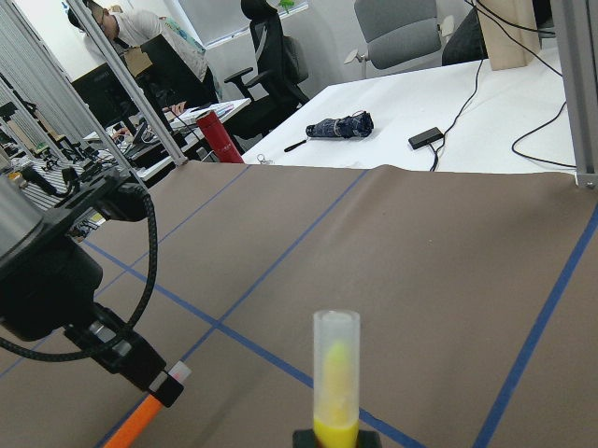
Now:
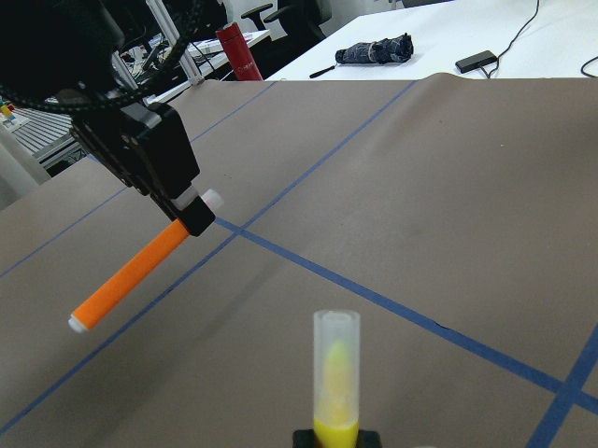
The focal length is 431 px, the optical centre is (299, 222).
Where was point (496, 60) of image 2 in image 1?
[443, 136]
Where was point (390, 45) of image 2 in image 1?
[352, 122]
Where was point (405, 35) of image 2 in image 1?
[365, 113]
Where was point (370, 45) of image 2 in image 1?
[335, 122]
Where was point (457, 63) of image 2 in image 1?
[410, 140]
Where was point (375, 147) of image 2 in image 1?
[331, 239]
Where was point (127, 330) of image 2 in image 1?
[122, 426]
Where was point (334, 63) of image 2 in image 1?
[305, 137]
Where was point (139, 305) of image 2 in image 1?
[132, 401]
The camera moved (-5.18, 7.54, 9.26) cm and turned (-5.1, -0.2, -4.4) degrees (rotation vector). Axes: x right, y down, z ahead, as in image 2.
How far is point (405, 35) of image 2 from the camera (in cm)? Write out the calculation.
In image 1: (365, 113)
Lens distortion: small
Corrected for the turn = (365, 113) rotated by (5.1, 0.2, 4.4) degrees = (378, 77)
Disparity in y = 77 − 35 = 42 px
Pixels from centre = 77 − 222 = -145 px
Depth = (focal length × move down − pixels from centre × move ahead) / disparity = (431 × 7.54 − (-145) × 9.26) / 42 = (3249.74 − (-1342.7)) / 42 = 4592.44 / 42 = 109.3 cm
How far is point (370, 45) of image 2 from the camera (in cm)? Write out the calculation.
In image 1: (335, 122)
Lens distortion: small
Corrected for the turn = (335, 122) rotated by (5.1, 0.2, 4.4) degrees = (347, 84)
Disparity in y = 84 − 45 = 39 px
Pixels from centre = 84 − 222 = -138 px
Depth = (focal length × move down − pixels from centre × move ahead) / disparity = (431 × 7.54 − (-138) × 9.26) / 39 = (3249.74 − (-1277.88)) / 39 = 4527.62 / 39 = 116.1 cm
